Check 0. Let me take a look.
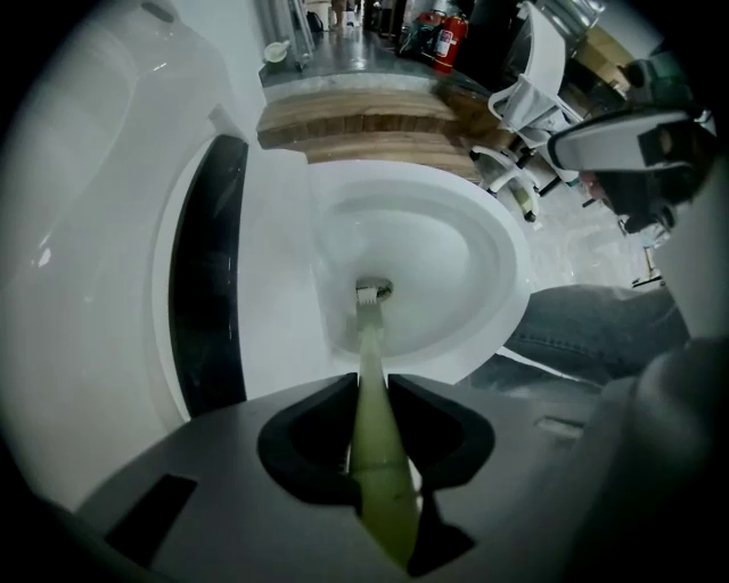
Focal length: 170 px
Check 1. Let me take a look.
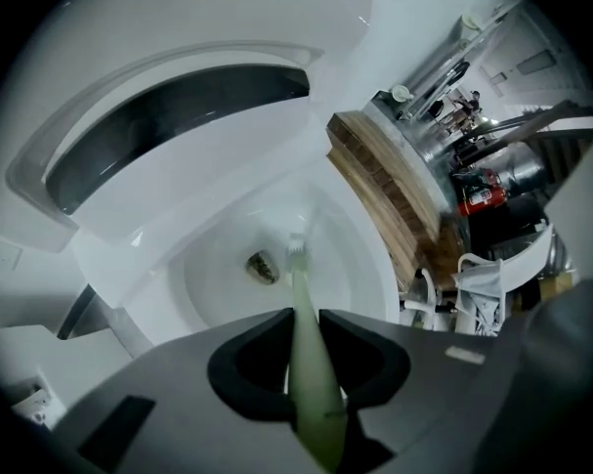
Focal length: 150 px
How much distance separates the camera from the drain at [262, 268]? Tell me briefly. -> Looks like 44.4cm.
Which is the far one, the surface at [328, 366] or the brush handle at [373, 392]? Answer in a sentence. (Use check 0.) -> The surface at [328, 366] is the more distant one.
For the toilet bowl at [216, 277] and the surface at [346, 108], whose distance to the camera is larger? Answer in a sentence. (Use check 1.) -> The surface at [346, 108] is farther.
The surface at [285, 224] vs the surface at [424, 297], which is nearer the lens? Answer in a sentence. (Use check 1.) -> The surface at [285, 224] is nearer the lens.
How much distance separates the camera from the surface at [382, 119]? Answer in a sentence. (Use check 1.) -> I'd estimate 77.0cm.
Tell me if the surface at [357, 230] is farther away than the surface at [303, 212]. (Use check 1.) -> No
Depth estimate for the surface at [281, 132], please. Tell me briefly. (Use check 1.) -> About 17.4cm from the camera.
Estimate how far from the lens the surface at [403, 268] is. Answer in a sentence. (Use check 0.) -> The depth is 43.3cm.
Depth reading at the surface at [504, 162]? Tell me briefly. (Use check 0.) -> 68.1cm, roughly.
